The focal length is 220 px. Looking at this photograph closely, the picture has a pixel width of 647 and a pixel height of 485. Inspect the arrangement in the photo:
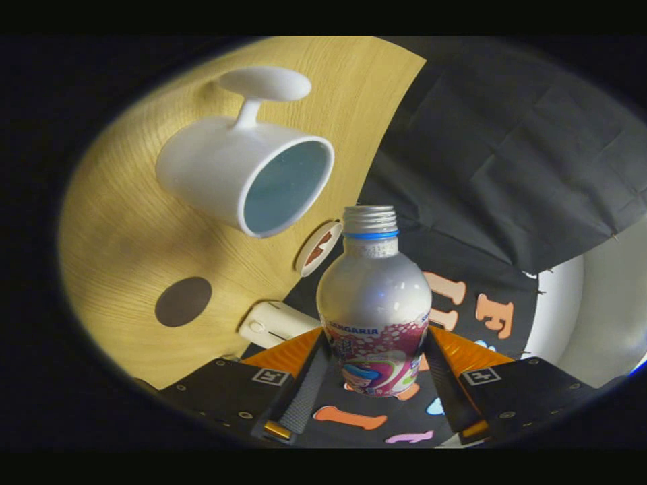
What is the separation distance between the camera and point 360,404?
604 mm

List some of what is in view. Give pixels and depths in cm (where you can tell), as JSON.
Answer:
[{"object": "silver juice bottle", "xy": [372, 297], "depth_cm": 9.7}, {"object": "wooden table", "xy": [129, 236]}, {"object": "black cloth wall", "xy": [508, 168], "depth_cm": 50.5}, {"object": "round dark brown coaster", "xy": [182, 301]}, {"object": "white cup", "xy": [241, 176], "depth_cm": 8.7}]

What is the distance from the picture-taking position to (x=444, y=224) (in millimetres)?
854

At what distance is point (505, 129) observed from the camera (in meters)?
0.409

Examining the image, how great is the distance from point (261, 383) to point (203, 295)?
227mm

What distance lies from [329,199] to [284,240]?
0.156 m

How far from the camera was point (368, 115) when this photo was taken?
328mm

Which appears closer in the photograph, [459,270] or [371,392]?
[371,392]

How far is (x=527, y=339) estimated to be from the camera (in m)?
0.667

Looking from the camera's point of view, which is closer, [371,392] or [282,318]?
[371,392]

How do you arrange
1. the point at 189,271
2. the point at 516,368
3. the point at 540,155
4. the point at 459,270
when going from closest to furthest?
the point at 516,368, the point at 189,271, the point at 540,155, the point at 459,270

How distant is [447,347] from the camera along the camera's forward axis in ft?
0.310

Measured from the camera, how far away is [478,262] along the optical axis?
0.856 m

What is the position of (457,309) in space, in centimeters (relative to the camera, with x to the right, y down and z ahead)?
(56.1, 33.2, 77.3)

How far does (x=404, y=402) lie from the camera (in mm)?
593

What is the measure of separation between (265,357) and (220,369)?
0.102 ft

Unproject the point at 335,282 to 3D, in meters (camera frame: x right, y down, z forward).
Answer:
(0.006, 0.023, 0.110)

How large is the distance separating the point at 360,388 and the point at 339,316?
0.078 metres
